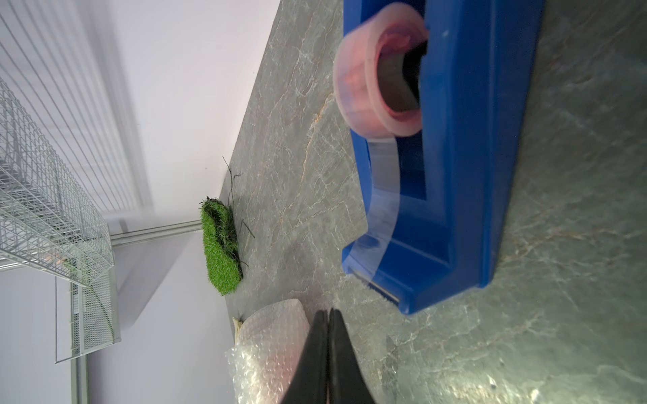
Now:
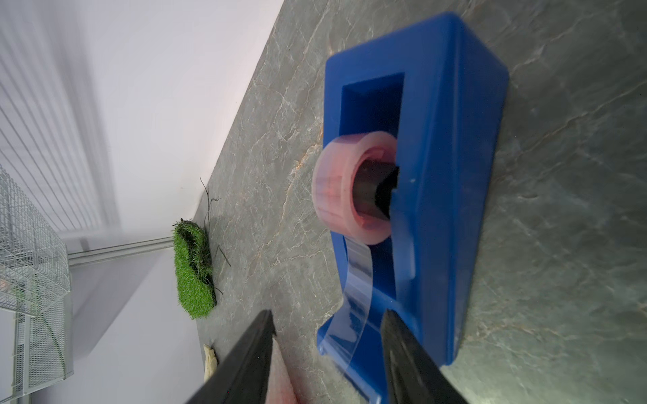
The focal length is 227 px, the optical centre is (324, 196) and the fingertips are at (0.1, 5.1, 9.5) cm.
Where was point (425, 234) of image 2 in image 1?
[458, 102]
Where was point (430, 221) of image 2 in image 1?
[465, 90]
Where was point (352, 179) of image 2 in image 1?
[375, 62]
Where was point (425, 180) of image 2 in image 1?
[460, 31]
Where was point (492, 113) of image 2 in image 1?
out of view
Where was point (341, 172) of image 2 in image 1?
[363, 58]
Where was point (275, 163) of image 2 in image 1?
[294, 123]
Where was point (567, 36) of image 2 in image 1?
out of view
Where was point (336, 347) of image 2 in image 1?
[361, 261]
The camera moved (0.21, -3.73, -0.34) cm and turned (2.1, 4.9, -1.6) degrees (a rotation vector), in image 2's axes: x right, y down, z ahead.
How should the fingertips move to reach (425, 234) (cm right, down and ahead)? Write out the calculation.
In image 1: (458, 102)
Lens distortion: small
Without the rotation = (458, 102) rotated by (-2.1, -4.9, 1.6) degrees = (434, 119)
Parallax in y = 119 - 234 = -115 px
Pixels from centre = 119 - 196 = -77 px
Depth = (focal length · move down - pixels from centre · move ahead) / parallax = (227 · (-3.73) - (-77) · (-0.34)) / (-115) = (-846.71 - 26.18) / (-115) = -872.89 / (-115) = 7.6 cm
Right of the camera = (x - centre x) · depth / focal length = (425 - 324) · 7.6 / 227 = 3.4 cm
Down from the camera = (y - centre y) · depth / focal length = (234 - 196) · 7.6 / 227 = 1.3 cm
Offset = (right, down, depth) - fingertips = (3.4, 1.3, 7.6) - (0.1, 5.1, 9.5) = (3.3, -3.8, -1.9) cm
Is that point where the fingertips would close? no
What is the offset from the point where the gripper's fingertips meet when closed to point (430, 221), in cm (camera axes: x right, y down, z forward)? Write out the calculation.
In image 1: (465, 90)
Lens distortion: small
Without the rotation = (465, 90) rotated by (-2.1, -4.9, 1.6) degrees = (440, 108)
Parallax in y = 108 - 221 = -113 px
Pixels from centre = 108 - 196 = -88 px
Depth = (focal length · move down - pixels from centre · move ahead) / parallax = (227 · (-3.73) - (-88) · (-0.34)) / (-113) = (-846.71 - 29.92) / (-113) = -876.63 / (-113) = 7.8 cm
Right of the camera = (x - centre x) · depth / focal length = (430 - 324) · 7.8 / 227 = 3.6 cm
Down from the camera = (y - centre y) · depth / focal length = (221 - 196) · 7.8 / 227 = 0.9 cm
Offset = (right, down, depth) - fingertips = (3.6, 0.9, 7.8) - (0.1, 5.1, 9.5) = (3.5, -4.2, -1.7) cm
Is that point where the fingertips would close? no
